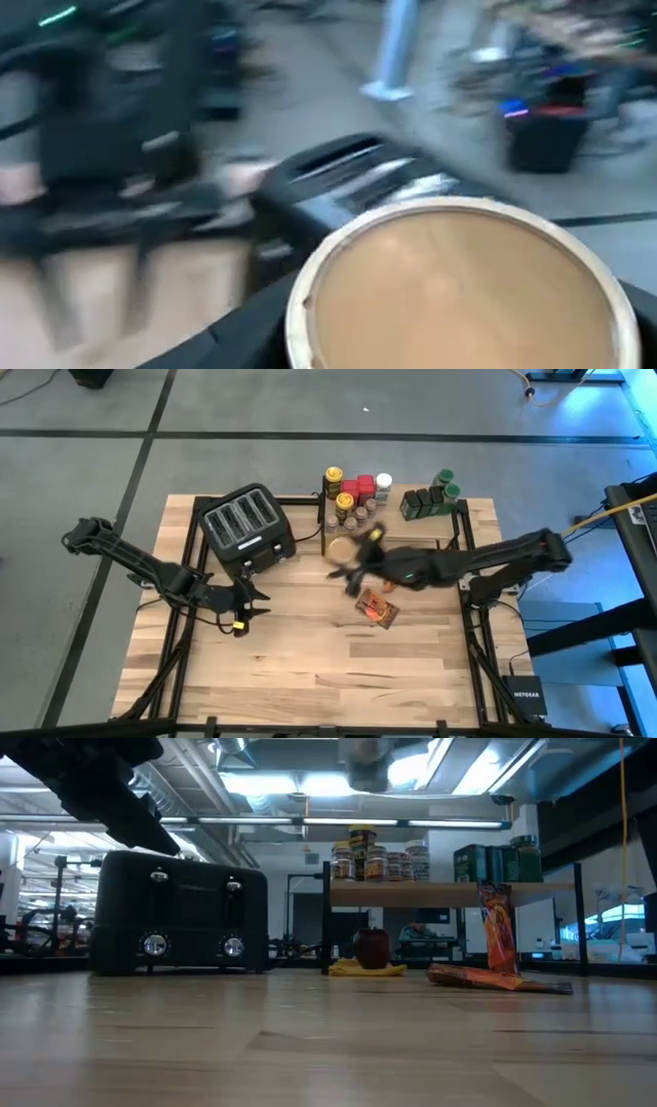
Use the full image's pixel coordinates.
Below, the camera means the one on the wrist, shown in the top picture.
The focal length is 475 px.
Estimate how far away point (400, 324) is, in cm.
8.4
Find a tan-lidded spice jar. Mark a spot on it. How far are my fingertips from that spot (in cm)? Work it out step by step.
Where the fingertips would meet: pixel (444, 290), depth ≈ 10.9 cm
Tan-lidded spice jar: pixel (463, 331), depth ≈ 8.4 cm
Ahead = object depth - fingertip depth = 8.4 - 10.9 = -2.5 cm
Right of the fingertips ≈ 0.1 cm
Down from the fingertips ≈ 0.3 cm
Total distance = sqrt(ahead^2 + right^2 + down^2) = sqrt((-2.5)^2 + 0.1^2 + 0.3^2) = 2.5 cm
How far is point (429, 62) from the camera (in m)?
4.104
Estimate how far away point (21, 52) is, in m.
0.259
